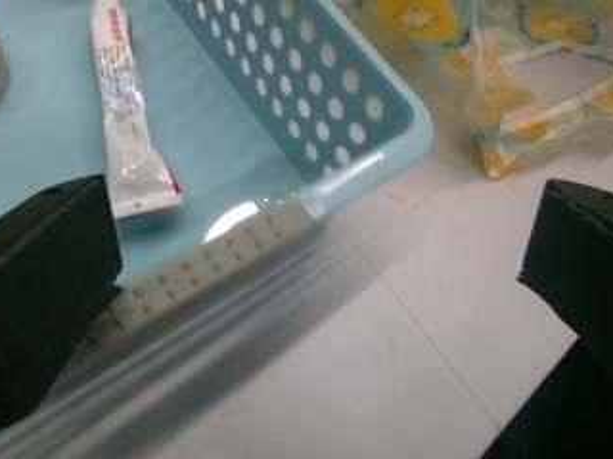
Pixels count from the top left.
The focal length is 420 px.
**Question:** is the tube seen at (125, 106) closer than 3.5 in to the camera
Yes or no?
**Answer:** No.

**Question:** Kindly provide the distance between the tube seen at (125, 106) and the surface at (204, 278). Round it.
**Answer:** The real-world distance between the tube seen at (125, 106) and the surface at (204, 278) is approximately 5 in.

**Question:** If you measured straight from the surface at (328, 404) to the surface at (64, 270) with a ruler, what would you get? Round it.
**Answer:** The distance separating the surface at (328, 404) and the surface at (64, 270) is roughly 6 in.

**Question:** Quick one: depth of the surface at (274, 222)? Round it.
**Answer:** Relative to the camera, the surface at (274, 222) sits at a depth of 5 in.

